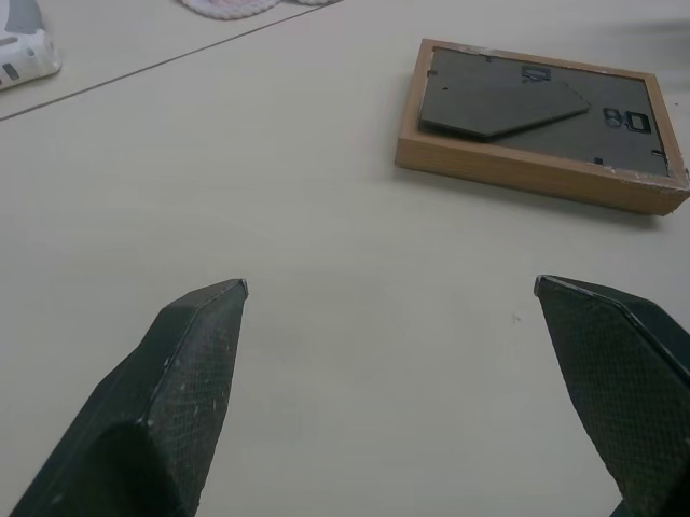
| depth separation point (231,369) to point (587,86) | 198 millimetres |
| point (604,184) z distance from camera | 239 millimetres |
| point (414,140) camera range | 244 millimetres |
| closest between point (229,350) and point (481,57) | point (229,350) |
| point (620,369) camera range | 71 millimetres |
